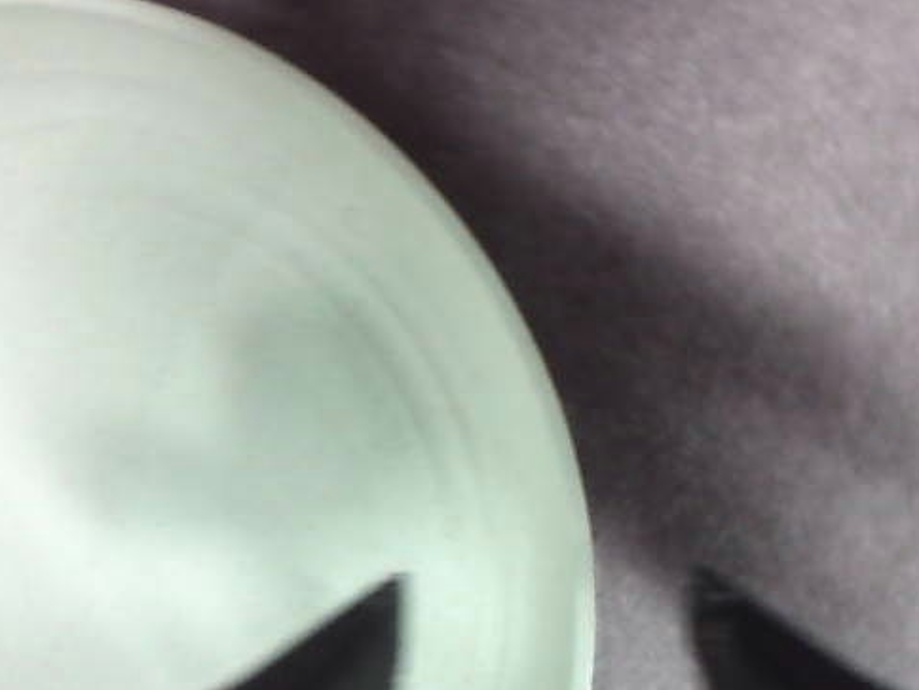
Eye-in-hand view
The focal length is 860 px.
**I'm aiming for the green plate at (177, 388): left or right from here?**
left

**Teleop check — nudging the hand 20 millimeters forward, would it still be short of the green plate at (177, 388)? Return a boolean.**
true

